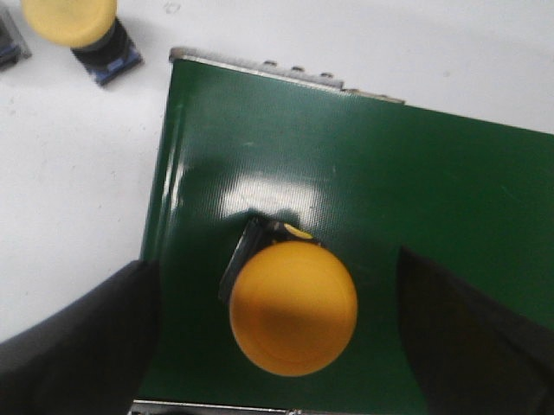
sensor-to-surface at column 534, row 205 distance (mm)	217
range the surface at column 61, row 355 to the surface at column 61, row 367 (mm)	2
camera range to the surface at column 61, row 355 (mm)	75
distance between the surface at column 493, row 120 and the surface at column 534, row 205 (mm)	90
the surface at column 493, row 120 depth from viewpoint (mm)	287
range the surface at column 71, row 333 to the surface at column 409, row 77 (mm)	254
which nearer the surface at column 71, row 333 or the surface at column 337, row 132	surface at column 71, row 333
